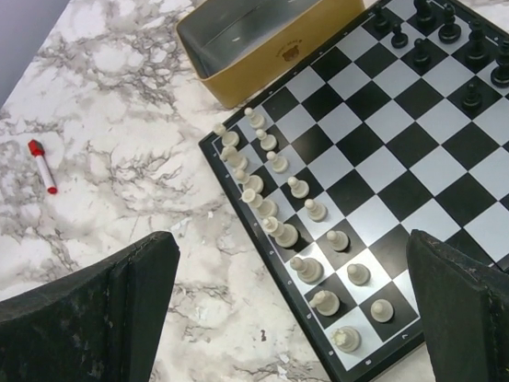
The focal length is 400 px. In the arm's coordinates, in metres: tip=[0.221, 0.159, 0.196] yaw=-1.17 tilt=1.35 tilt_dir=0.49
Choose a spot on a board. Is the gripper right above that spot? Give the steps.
Board: at (440, 173)
Going straight down, the gripper lands at: (379, 310)
Gap right in the picture ≈ 0.057 m
Gap up in the picture ≈ 0.101 m
Picture right, in the arm's axes = (cos(yaw), sin(yaw)) = (cos(-1.17), sin(-1.17)) = (0.390, -0.921)
Picture up, in the arm's axes = (-sin(yaw), cos(yaw)) = (0.921, 0.390)
Move = gap right × picture right + gap up × picture up = 0.057 × (0.390, -0.921) + 0.101 × (0.921, 0.390) = (0.115, -0.013) m
New position = tip + move = (0.221, 0.159) + (0.115, -0.013) = (0.336, 0.146) m
Length of the move = √(0.115² + (-0.013)²) = 0.116 m
Lined up (within 0.02 m)? 0.116 ≥ 0.02, so no
